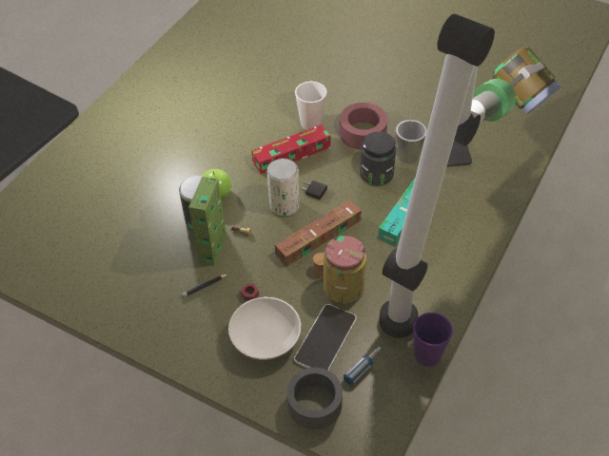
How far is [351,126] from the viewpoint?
1923 millimetres

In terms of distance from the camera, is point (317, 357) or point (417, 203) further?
point (317, 357)

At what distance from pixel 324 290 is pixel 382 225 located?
0.639 ft

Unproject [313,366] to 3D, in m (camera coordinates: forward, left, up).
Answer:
(1.567, -0.017, -0.265)

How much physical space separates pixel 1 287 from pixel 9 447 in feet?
2.832

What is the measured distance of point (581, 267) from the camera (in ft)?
8.978

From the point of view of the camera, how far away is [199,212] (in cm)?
160.3

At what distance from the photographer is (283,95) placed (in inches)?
81.41

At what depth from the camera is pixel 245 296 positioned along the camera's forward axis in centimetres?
166.0

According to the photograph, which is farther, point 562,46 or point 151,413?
point 151,413

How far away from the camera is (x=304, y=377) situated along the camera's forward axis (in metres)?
1.513

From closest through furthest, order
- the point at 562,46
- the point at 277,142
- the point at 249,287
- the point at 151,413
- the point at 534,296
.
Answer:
the point at 249,287 → the point at 277,142 → the point at 562,46 → the point at 151,413 → the point at 534,296

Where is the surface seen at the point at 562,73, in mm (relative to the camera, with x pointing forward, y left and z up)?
(2102, -663, 397)

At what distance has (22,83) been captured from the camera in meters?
2.678

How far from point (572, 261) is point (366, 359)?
4.714ft

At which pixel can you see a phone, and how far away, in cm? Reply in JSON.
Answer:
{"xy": [325, 338], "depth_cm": 160.5}

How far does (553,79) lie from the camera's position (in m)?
1.573

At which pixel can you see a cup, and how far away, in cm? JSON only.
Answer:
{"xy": [431, 333], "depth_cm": 157.5}

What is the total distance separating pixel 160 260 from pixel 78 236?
0.655 ft
